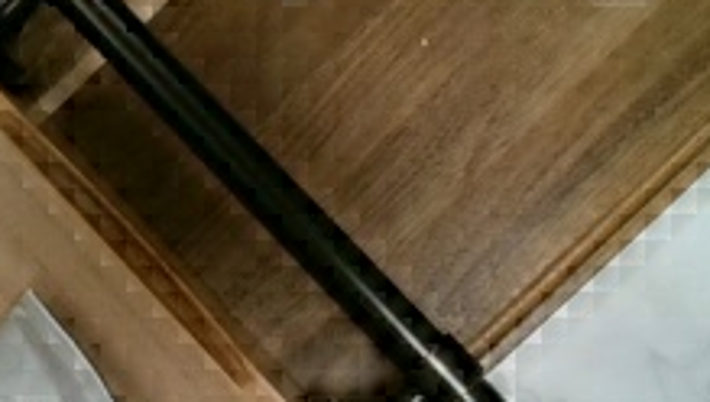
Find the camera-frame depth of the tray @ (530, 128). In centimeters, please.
45.7 cm.

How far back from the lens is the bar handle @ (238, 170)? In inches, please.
15.1 in.

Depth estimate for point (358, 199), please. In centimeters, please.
45.4 cm.

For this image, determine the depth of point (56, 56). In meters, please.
0.462 m.

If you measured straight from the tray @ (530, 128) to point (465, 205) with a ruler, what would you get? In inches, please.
1.8 in.

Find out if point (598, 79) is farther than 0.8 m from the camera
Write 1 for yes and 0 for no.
0

